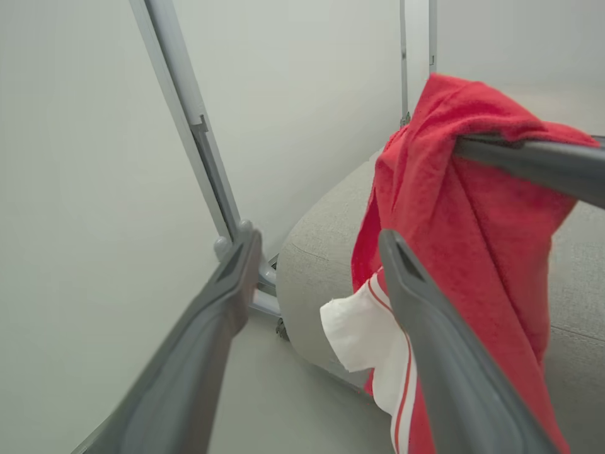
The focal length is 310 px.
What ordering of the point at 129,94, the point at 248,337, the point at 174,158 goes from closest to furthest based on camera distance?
the point at 129,94, the point at 174,158, the point at 248,337

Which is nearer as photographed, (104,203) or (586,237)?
(586,237)

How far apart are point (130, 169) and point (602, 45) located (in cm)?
137.3

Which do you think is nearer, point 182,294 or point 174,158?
point 174,158

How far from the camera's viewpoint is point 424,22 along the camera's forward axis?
4.041 feet

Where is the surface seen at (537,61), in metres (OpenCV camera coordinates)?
(0.842, -0.594, 0.993)

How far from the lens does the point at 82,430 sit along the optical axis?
1.837 feet

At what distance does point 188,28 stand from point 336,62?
0.525m

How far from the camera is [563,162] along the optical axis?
0.108 m

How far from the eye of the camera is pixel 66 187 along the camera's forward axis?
482 millimetres

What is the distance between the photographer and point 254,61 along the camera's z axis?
709mm

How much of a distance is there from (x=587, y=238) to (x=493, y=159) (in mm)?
301

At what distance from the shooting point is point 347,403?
58.5cm

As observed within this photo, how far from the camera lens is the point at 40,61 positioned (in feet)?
1.399

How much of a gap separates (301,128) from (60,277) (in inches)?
25.55

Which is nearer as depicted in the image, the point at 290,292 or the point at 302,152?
the point at 290,292

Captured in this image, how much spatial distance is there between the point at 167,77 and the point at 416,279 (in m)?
0.629

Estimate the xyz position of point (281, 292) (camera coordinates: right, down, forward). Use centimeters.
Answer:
(-3.3, 10.6, 51.0)

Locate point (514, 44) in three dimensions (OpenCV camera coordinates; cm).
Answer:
(77.1, -66.6, 101.6)

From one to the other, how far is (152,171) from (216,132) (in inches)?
6.37

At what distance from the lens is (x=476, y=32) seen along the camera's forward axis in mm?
1089

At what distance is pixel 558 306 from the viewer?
0.892 ft

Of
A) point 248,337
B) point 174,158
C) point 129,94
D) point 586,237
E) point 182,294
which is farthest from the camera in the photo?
point 248,337
